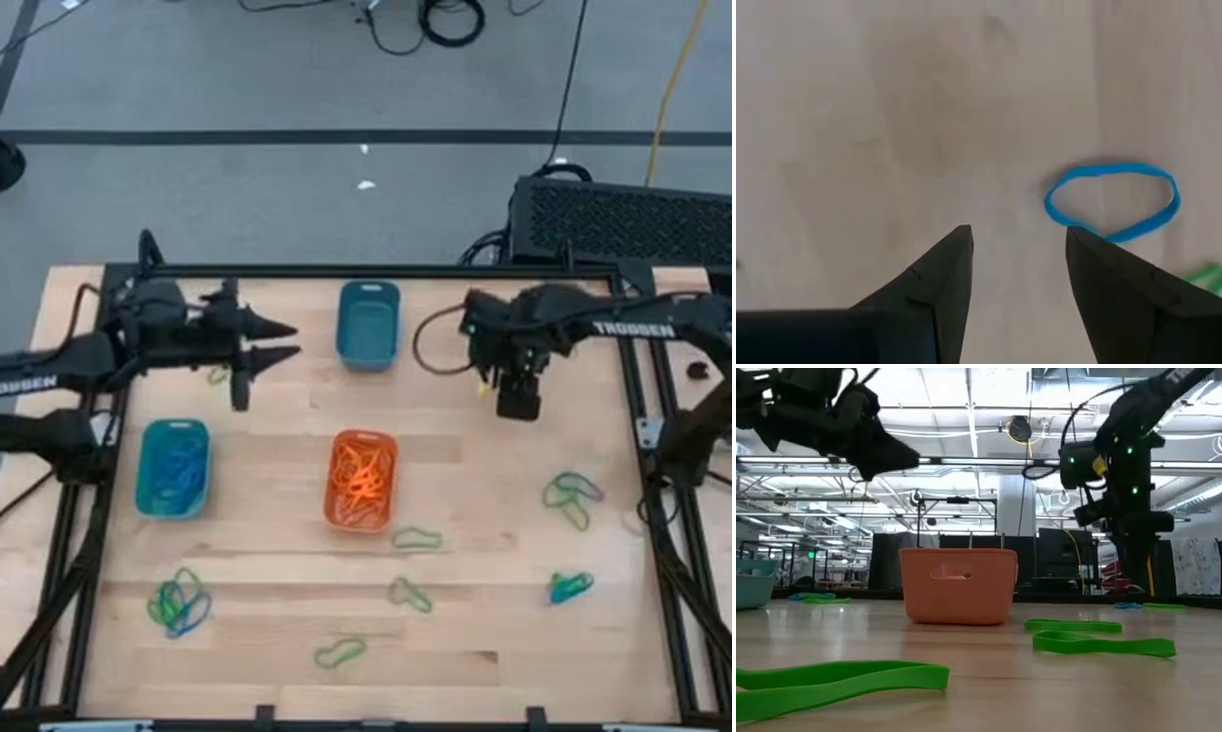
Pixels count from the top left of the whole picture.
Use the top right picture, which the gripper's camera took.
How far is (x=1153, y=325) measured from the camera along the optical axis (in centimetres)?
6.0

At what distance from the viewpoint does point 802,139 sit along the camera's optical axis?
0.438ft

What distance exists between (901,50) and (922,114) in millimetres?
26

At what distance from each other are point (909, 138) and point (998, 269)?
0.080m

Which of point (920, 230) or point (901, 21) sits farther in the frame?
point (920, 230)

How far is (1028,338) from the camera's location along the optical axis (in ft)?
0.613

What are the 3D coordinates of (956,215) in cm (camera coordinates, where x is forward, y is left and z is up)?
(15.5, 1.1, -1.6)

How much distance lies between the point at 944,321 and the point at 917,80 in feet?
0.313

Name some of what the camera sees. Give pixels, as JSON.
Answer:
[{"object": "blue rubber band", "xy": [1109, 203]}, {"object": "green band", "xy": [1208, 273]}]

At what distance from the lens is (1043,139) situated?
0.148 meters

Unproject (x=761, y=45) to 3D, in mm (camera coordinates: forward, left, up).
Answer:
(121, 79, 50)

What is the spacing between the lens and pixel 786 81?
12.6 cm

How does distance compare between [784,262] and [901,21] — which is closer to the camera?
[901,21]

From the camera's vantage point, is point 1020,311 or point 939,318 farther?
point 1020,311

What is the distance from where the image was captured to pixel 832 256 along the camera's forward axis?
0.153 meters

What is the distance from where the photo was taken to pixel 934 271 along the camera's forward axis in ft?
0.236

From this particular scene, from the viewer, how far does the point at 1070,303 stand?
18.3cm

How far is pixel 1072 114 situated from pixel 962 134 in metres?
0.050
